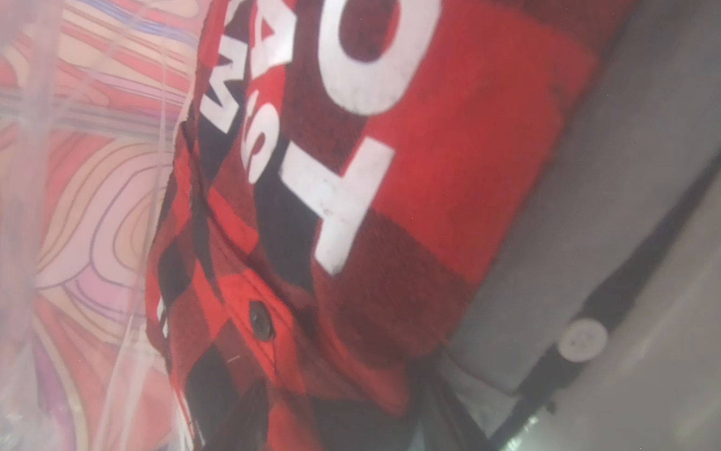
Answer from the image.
the shirt at 448,181 range from camera = 72 millimetres
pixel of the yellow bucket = not in the image
point-to-point distance point 402,206–point 366,175 = 13 millimetres
